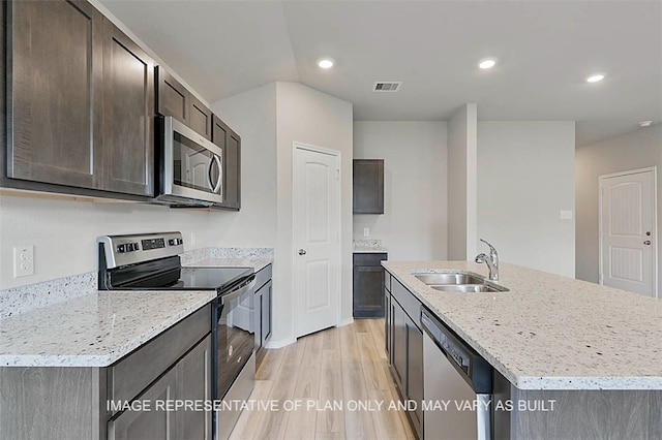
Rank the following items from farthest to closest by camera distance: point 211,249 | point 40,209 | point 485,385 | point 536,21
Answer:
point 211,249 > point 536,21 > point 40,209 > point 485,385

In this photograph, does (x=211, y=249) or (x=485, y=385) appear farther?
(x=211, y=249)

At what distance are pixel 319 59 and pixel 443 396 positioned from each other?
2.73m

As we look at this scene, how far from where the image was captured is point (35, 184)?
3.43 feet

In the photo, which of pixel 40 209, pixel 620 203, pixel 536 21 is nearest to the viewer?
pixel 40 209

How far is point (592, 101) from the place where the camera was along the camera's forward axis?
3988mm

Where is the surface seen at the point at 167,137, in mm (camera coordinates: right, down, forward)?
(-841, -422, 1727)

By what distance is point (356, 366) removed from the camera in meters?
2.87

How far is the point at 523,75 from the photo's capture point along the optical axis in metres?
3.30

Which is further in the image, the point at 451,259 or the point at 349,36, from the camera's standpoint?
the point at 451,259

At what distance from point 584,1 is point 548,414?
100.0 inches

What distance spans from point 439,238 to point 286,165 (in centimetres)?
261

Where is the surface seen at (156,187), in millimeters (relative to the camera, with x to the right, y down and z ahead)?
(-897, -168, 1733)

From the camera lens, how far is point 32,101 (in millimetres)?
1017

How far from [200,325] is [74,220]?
794 mm

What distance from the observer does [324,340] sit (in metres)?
3.49

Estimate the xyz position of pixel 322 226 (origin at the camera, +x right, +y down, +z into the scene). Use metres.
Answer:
(-0.10, 0.07, 3.73)

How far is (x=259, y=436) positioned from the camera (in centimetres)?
196

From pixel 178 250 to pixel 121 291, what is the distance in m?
0.82

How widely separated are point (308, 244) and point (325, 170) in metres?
0.85

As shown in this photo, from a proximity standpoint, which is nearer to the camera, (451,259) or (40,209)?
(40,209)

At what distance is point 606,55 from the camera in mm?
2875

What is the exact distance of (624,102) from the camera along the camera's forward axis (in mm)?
4031
